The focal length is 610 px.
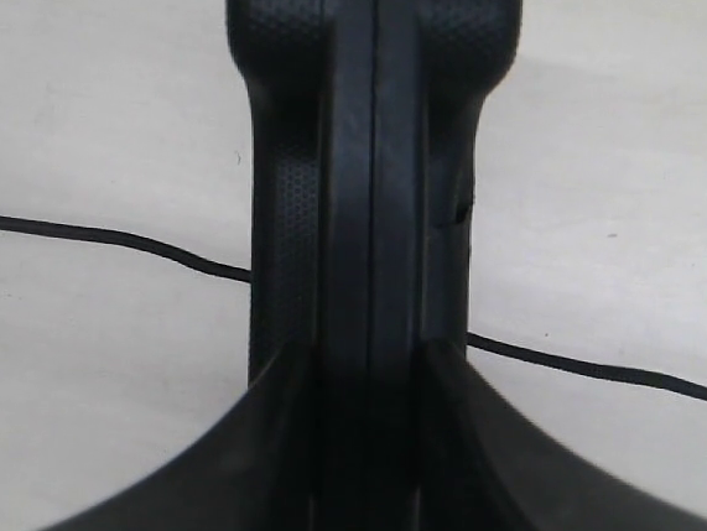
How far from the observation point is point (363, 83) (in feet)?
0.364

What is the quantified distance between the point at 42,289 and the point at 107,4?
164 mm

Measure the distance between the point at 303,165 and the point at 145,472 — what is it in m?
0.264

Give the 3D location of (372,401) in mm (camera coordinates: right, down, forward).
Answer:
(3, 23, 104)

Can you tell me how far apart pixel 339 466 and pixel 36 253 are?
1.058ft

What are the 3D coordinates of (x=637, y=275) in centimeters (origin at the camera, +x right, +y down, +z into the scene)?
(15.1, 0.5, 33.1)

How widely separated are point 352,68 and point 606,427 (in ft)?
0.938

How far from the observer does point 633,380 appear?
331mm

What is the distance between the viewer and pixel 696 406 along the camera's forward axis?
331mm

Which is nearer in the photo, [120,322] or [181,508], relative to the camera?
[181,508]

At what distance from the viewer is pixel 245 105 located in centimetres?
33.7

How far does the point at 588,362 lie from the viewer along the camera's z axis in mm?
332

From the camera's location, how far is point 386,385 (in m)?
0.095

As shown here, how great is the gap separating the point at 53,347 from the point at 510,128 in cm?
28.0

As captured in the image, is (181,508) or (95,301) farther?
(95,301)

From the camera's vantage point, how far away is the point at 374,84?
0.364 ft

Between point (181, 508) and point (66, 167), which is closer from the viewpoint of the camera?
point (181, 508)

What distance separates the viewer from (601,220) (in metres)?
0.332

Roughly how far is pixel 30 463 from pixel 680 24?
0.428 m

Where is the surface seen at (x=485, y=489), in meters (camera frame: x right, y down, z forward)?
(0.015, 0.025, 0.069)

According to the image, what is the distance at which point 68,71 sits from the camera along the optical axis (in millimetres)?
340
